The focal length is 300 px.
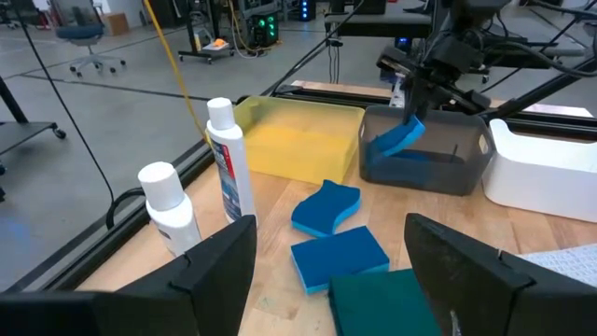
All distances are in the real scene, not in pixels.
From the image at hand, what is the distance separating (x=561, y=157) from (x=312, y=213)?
1.395 feet

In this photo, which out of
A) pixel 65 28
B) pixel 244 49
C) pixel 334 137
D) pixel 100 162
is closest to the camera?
pixel 334 137

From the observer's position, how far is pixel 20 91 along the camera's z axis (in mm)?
3509

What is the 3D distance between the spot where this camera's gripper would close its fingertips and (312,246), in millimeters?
276

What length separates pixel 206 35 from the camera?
481.0cm

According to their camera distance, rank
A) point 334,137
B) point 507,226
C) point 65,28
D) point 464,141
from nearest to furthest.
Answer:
point 507,226, point 464,141, point 334,137, point 65,28

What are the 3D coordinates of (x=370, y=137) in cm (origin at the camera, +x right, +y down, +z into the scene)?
(13.2, -6.3, 57.1)

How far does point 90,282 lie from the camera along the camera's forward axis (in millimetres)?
356

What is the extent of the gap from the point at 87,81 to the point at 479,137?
466.2cm

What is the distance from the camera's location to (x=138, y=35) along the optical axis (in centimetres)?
556.7

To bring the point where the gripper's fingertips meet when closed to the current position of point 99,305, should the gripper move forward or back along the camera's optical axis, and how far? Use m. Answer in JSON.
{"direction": "back", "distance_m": 0.074}

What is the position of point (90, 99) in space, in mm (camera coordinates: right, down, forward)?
(-2311, -787, 3289)

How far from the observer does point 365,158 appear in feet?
1.563

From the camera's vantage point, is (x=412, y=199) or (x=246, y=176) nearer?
(x=246, y=176)

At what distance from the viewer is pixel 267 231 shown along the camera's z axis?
41.9 cm

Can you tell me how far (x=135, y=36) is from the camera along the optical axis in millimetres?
5514

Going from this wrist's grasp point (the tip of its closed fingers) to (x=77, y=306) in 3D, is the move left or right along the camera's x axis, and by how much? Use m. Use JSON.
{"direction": "left", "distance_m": 0.037}

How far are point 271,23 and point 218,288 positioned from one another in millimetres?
5518

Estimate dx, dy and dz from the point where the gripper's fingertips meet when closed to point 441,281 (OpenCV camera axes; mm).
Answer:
(29, 12, -26)

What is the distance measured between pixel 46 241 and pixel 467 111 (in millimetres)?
2020

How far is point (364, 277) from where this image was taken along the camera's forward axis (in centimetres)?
32.7

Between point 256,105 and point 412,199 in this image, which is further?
point 256,105

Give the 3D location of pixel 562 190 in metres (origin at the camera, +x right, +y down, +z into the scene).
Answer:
(0.349, 0.026, 0.398)

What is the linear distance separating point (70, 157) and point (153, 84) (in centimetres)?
165.2

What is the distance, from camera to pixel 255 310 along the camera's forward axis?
32.3 centimetres

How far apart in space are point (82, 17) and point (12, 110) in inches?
66.13
